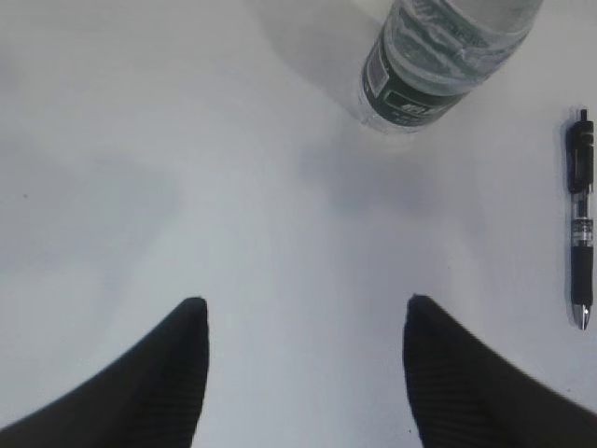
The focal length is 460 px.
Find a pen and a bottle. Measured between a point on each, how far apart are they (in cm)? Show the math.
Pen: pixel (581, 140), depth ≈ 29.6 cm
Bottle: pixel (438, 49), depth ≈ 19.1 cm
Offset in the image plane ≈ 12.5 cm
Depth offset = 29.6 - 19.1 = 10.5 cm
Straight-line distance = sqrt(offset in the image plane^2 + depth offset^2) = sqrt(12.5^2 + 10.5^2) = 16.3 cm
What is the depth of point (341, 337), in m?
0.279
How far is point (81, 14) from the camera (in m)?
0.289
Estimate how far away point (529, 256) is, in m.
0.292
